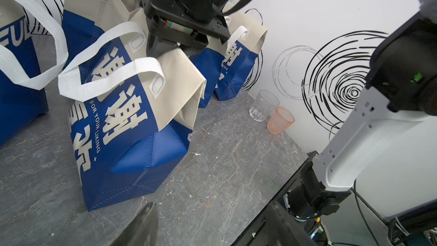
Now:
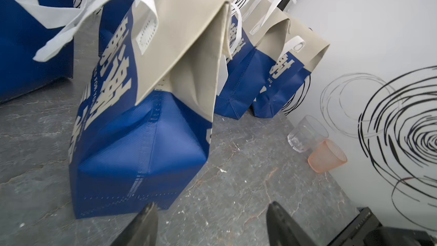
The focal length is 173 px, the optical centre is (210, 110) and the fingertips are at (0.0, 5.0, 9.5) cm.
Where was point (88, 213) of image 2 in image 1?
[99, 205]
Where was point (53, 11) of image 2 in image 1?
[40, 77]
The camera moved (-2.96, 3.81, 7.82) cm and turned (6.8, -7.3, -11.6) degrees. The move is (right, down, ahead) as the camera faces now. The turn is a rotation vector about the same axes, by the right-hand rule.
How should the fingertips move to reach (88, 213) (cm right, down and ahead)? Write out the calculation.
Match in image 1: (99, 205)
Lens distortion: small
With the camera's turn undone = (99, 205) rotated by (-6.8, 7.3, 11.6) degrees = (104, 202)
Shift in x = 104 - 88 = 16 px
Pixels from centre = 104 - 210 = -106 px
Depth = (focal length · move right - pixels from centre · move ahead) / shift = (173 · (-2.96) - (-106) · 7.82) / 16 = (-512.08 - (-828.92)) / 16 = 316.84 / 16 = 19.8 cm
Right of the camera ≈ -13.9 cm
Down from the camera ≈ 11.0 cm
Offset = (right, down, depth) - fingertips = (-13.9, 11.0, 19.8) - (0.0, 5.0, 9.5) = (-13.9, 6.0, 10.3) cm
Between the fingers? no
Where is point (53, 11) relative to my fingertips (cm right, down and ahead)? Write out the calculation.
Match in image 1: (40, 77)
Lens distortion: small, but non-square pixels can throw off triangulation
Estimated depth ≈ 15.9 cm
Right of the camera ≈ -14.4 cm
Down from the camera ≈ -8.6 cm
Offset = (right, down, depth) - fingertips = (-14.4, -8.6, 15.9) - (0.0, 5.0, 9.5) = (-14.4, -13.6, 6.4) cm
Between the fingers? no
